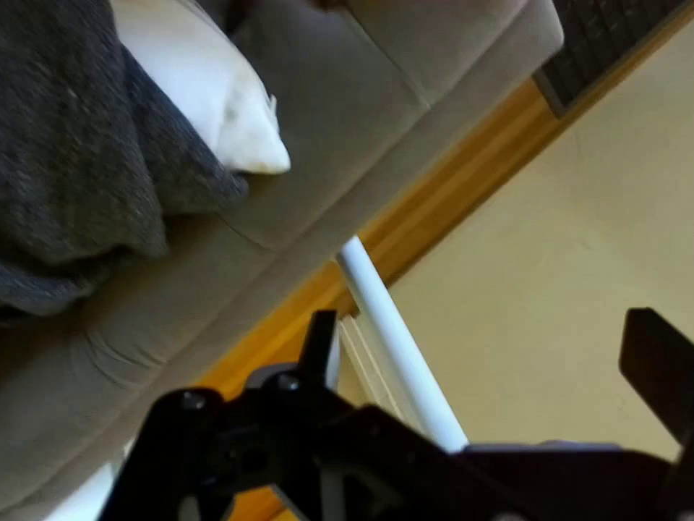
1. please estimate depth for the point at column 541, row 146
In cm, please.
153.9 centimeters
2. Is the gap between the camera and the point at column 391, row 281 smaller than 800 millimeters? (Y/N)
N
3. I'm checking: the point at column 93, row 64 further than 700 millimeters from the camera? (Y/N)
N
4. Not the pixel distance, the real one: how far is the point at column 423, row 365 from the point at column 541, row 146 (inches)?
46.2 inches
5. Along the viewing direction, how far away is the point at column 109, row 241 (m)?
0.371 meters
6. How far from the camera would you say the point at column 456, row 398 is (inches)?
58.8 inches
